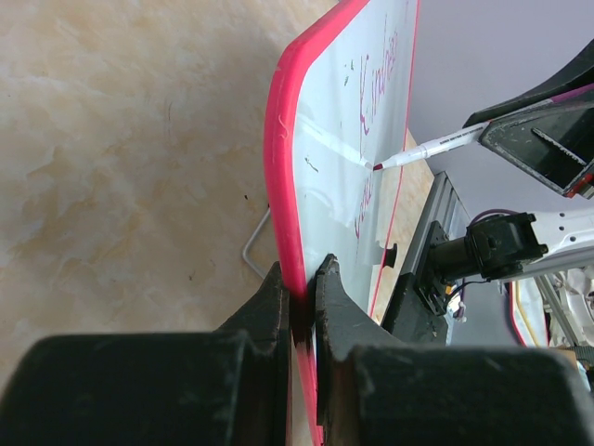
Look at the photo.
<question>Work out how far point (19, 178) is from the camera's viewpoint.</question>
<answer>I'd say 19.7 centimetres.</answer>
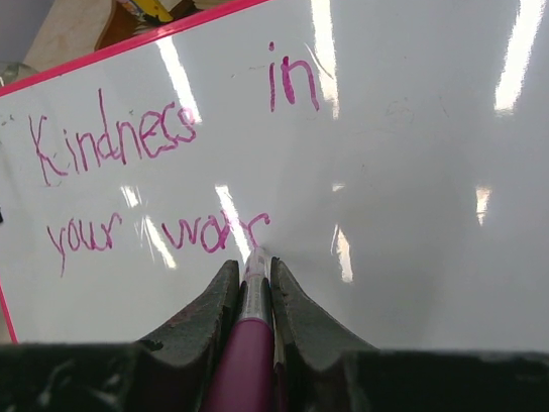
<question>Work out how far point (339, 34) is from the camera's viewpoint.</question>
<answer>I'd say 18.1 centimetres.</answer>
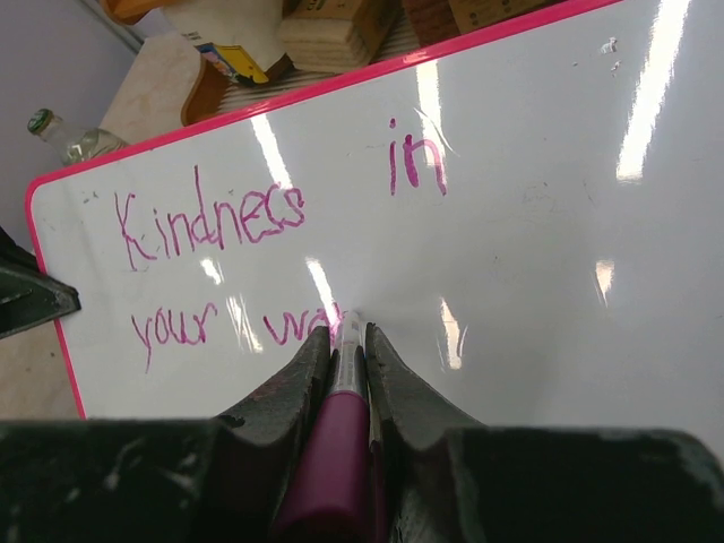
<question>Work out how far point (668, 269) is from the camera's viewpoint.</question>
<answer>I'd say 16.0 centimetres.</answer>
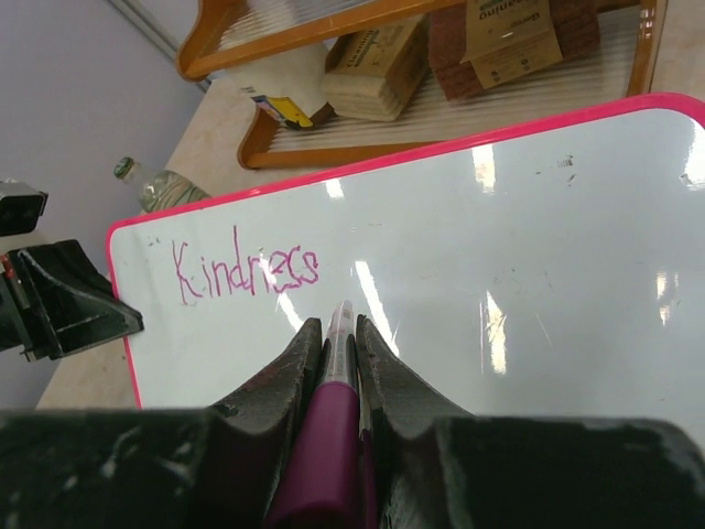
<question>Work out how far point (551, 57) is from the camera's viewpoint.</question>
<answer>I'd say 39.4 centimetres.</answer>
